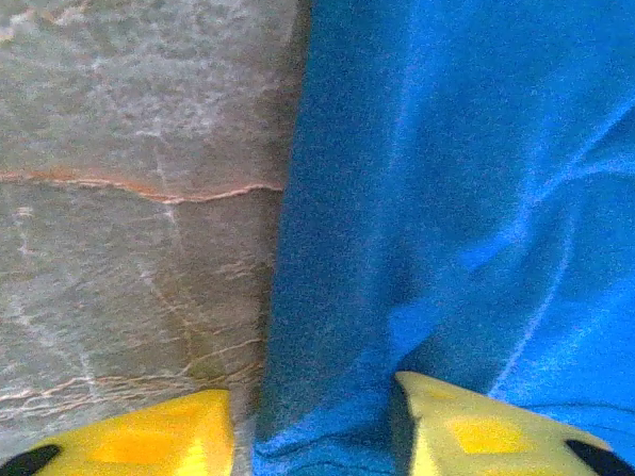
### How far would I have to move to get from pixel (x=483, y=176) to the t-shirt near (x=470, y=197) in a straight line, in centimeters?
0.4 cm

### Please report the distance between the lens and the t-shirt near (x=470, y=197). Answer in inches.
3.1 in

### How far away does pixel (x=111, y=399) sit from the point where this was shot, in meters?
0.081 m

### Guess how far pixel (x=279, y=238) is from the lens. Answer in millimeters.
74 mm

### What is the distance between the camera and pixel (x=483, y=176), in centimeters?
7.6 cm

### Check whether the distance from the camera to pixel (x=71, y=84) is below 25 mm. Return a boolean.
false

